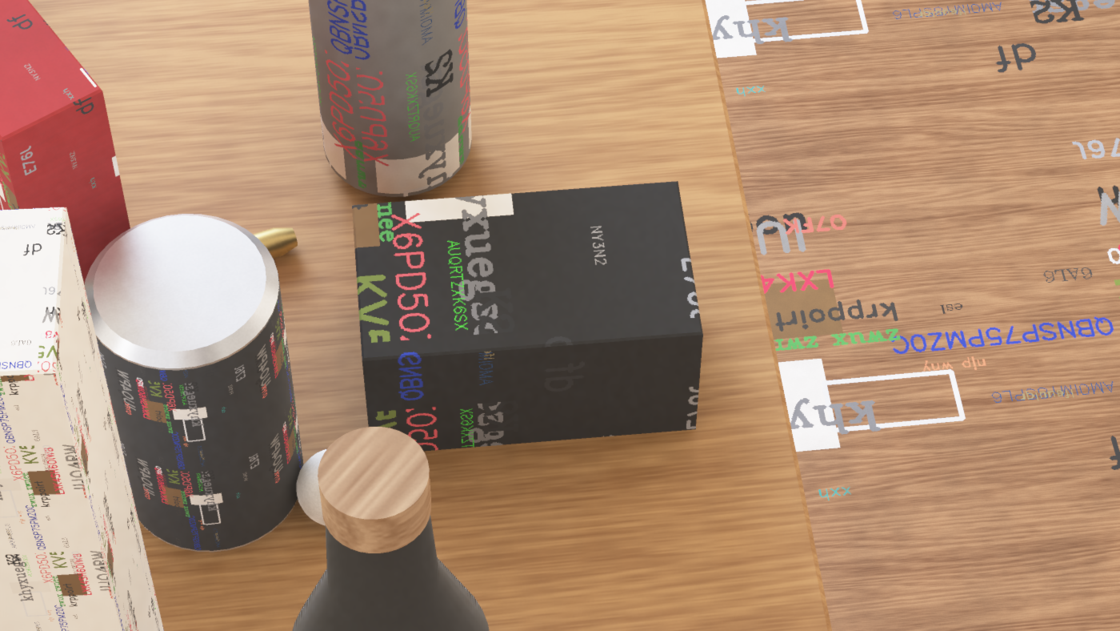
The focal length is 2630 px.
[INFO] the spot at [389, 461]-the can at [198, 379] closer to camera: the spot at [389, 461]
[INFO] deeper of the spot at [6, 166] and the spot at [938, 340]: the spot at [938, 340]
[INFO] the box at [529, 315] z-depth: 95.2 cm
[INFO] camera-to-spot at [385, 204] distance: 98.3 cm
